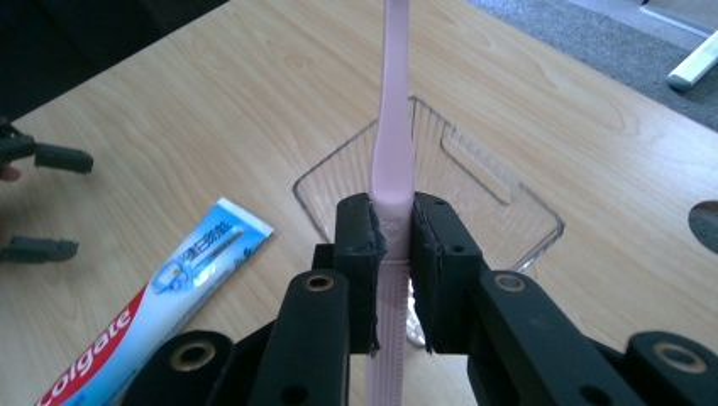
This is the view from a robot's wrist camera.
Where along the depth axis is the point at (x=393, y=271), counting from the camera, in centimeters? 9.7 centimeters
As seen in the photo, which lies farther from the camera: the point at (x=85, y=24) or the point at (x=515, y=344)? the point at (x=85, y=24)
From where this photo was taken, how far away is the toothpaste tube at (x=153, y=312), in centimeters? 25.5 centimeters
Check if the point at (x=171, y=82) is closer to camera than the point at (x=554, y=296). no
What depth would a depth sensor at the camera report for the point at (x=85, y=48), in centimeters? 102.9 centimeters
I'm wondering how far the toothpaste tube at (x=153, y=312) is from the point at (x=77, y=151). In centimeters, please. 17.6 centimeters
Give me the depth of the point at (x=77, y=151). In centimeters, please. 32.4 centimeters
